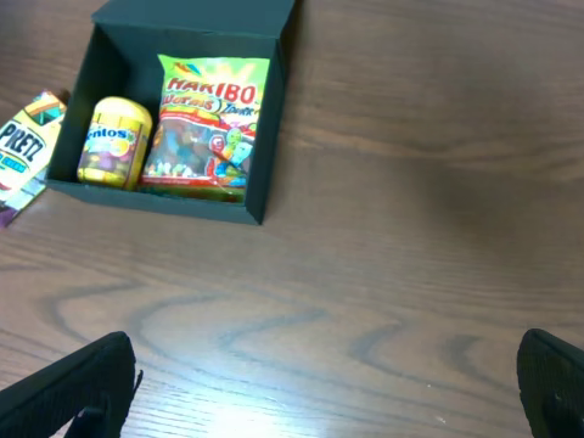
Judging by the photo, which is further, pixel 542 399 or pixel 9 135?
pixel 9 135

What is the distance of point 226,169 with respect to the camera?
42.9 cm

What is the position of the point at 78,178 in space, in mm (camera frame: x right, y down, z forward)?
(-216, -41, 416)

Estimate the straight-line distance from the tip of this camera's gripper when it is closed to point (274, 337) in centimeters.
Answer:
32.7

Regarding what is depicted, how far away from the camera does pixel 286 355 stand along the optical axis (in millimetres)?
403

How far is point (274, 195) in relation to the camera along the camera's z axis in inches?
17.49

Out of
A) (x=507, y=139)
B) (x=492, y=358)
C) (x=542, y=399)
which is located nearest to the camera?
(x=542, y=399)

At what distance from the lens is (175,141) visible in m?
0.43

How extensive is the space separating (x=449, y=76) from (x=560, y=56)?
13.9cm

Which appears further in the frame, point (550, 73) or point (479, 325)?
point (550, 73)

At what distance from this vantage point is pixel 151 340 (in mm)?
420

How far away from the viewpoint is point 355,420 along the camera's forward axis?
38.3 centimetres

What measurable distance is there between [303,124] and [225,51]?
0.12 metres

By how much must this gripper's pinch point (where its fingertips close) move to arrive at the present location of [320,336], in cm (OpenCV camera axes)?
(2.3, 8.6, 31.0)

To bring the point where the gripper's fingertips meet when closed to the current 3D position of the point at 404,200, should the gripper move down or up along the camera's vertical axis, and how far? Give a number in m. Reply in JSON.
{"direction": "up", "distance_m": 0.055}

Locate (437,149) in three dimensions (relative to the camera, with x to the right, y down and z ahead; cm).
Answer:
(16.6, -8.0, 43.9)

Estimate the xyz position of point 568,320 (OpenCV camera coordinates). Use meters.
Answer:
(0.285, 0.105, 0.384)

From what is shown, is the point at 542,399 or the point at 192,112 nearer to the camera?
the point at 542,399

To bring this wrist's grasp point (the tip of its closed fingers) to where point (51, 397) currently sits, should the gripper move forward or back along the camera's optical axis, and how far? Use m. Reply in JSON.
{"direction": "back", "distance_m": 0.018}

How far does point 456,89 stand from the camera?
1.490 ft

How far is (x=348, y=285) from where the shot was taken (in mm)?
414

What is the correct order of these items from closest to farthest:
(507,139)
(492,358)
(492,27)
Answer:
(492,358)
(507,139)
(492,27)

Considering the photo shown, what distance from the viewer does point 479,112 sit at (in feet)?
1.46

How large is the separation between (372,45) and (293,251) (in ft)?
0.89

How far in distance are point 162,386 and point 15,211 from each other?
0.841ft

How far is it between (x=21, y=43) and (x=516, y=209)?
63.7cm

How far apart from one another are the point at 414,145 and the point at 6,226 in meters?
0.47
